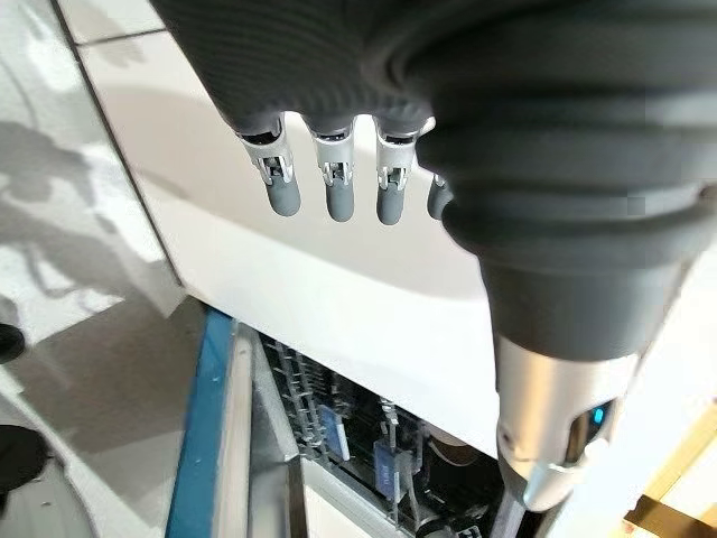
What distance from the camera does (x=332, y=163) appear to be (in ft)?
0.518

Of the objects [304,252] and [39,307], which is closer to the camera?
[304,252]

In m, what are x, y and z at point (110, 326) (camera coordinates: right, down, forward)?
(-0.452, 0.066, 0.621)

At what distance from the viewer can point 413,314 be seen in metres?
0.305

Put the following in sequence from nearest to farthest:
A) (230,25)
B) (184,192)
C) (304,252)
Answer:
(230,25)
(304,252)
(184,192)

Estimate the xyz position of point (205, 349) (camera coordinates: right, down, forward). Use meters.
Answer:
(-0.240, 0.089, 0.524)

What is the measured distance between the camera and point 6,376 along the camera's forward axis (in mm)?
521

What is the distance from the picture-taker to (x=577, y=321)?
57 millimetres

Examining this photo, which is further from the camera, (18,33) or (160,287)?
(160,287)

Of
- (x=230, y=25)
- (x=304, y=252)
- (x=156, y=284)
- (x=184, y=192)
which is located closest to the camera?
(x=230, y=25)

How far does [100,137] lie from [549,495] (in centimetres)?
71.4

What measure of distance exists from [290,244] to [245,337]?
23.0cm

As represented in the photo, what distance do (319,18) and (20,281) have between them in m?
0.681

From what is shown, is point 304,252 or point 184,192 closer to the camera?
point 304,252

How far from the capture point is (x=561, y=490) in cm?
8.1

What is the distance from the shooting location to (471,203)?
0.190 ft

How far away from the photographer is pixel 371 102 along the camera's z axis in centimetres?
7.8

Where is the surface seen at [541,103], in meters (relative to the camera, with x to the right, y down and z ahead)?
(0.022, -0.024, 0.045)

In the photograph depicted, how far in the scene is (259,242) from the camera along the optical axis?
0.426 meters

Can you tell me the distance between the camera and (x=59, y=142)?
0.511 metres

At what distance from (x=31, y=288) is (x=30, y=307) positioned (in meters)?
0.029

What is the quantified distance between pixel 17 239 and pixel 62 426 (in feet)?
1.040

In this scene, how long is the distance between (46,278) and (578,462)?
0.711 metres
